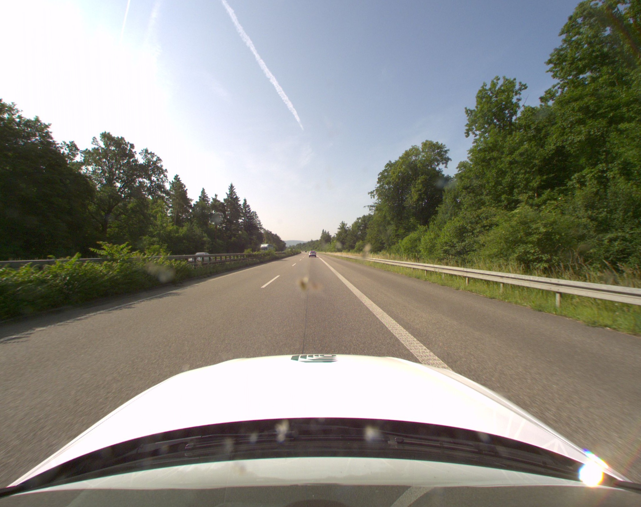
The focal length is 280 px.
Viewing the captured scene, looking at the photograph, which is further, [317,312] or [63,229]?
[63,229]

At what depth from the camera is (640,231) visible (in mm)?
15393

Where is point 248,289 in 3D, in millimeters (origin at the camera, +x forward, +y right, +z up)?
(10920, -2887, -1412)

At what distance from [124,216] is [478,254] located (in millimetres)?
61483

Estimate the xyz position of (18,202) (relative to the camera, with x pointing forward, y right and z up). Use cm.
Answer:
(3087, -3535, 582)

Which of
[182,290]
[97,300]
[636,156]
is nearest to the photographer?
[97,300]

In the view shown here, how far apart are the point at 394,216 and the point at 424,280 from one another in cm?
5166

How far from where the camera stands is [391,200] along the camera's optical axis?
6167 cm

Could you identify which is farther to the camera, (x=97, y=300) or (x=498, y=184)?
(x=498, y=184)

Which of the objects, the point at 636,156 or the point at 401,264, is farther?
the point at 636,156

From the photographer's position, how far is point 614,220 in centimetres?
1669

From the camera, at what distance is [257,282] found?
44.5 feet

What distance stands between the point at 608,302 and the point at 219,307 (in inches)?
348

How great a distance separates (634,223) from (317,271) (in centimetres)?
1885

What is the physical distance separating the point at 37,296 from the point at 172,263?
7341mm

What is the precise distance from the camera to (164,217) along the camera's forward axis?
75.4m

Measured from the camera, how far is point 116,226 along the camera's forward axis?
4997 cm

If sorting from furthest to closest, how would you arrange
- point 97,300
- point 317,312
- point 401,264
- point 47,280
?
1. point 401,264
2. point 97,300
3. point 47,280
4. point 317,312

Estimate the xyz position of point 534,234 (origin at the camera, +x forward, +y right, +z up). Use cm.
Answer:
(1317, 986, 88)

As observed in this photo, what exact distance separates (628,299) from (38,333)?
11377 mm

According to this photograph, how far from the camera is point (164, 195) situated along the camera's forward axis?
54892 millimetres

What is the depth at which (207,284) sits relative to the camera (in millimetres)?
12748

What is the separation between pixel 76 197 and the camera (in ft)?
116
